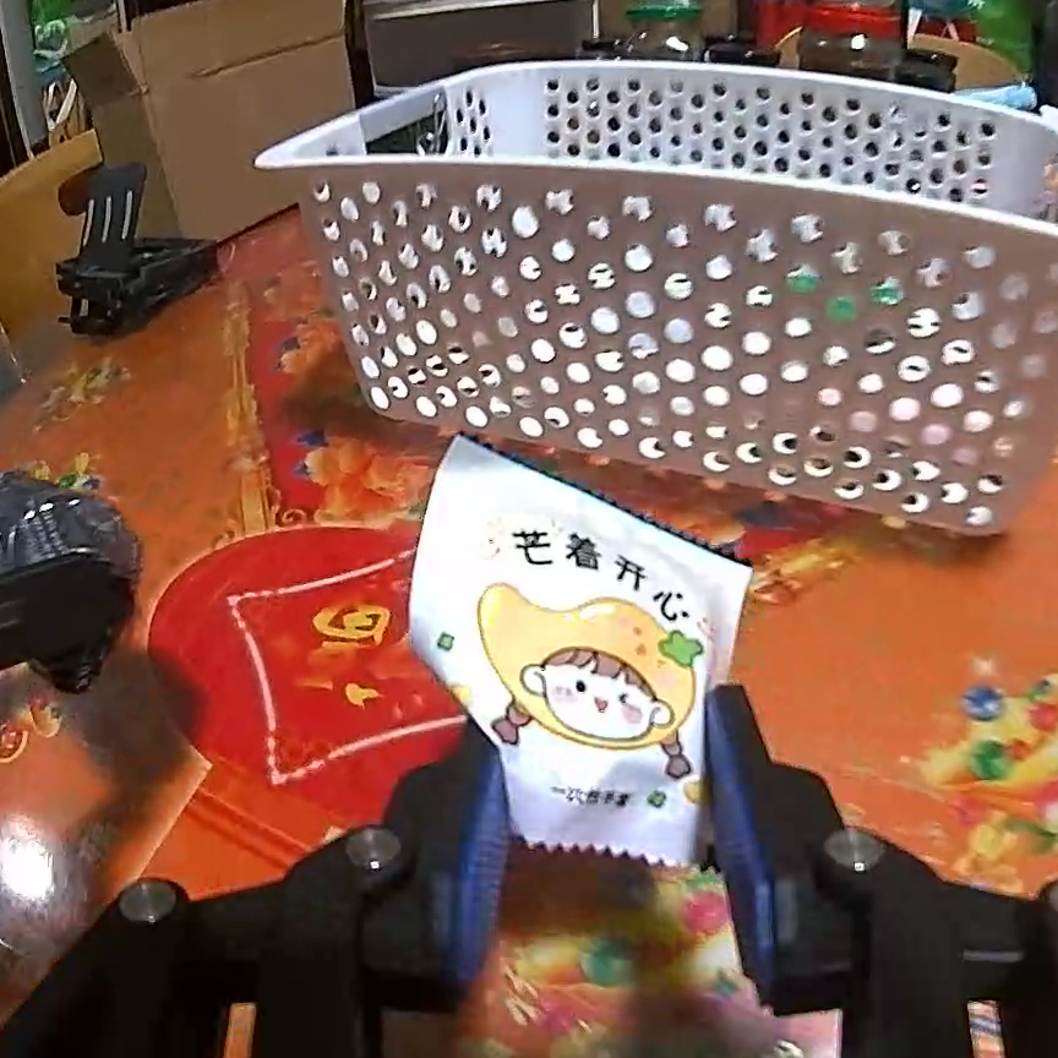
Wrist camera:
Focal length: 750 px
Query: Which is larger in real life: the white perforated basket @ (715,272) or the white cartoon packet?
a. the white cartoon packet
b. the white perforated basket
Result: b. the white perforated basket
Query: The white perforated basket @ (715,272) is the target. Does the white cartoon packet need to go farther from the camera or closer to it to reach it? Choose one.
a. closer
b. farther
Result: b. farther
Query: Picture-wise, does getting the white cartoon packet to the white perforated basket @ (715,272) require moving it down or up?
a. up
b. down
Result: a. up
